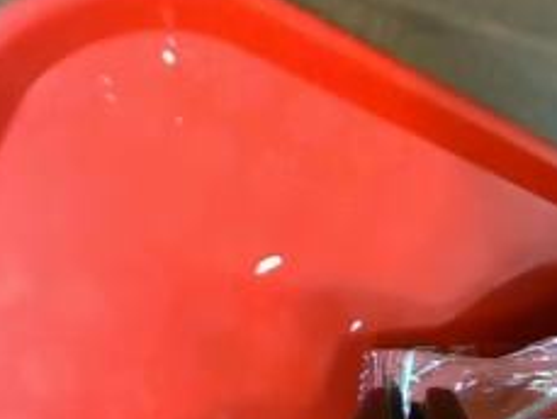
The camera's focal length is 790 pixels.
The point at (x=6, y=179) is at a depth of 182 mm.
A string stretched from the point at (x=441, y=108) to the point at (x=49, y=232) would measure 91 mm.
Measured from the camera, the point at (x=531, y=196) is 197 mm away.
The depth of the point at (x=49, y=232) is 186 mm.
